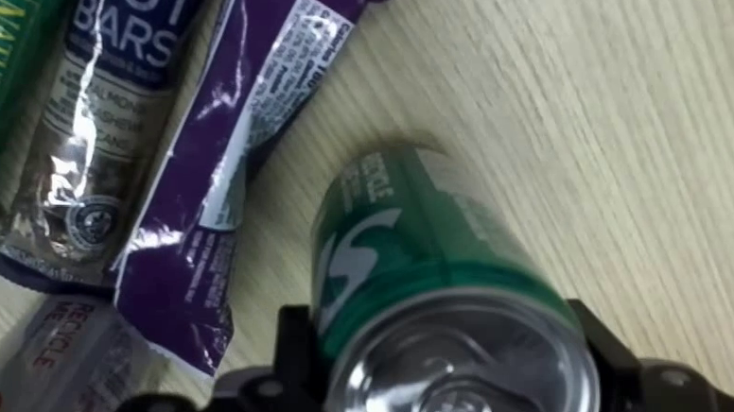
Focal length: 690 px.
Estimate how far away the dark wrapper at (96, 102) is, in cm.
19.4
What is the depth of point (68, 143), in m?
0.20
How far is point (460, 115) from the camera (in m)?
0.22
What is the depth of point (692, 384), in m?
0.12
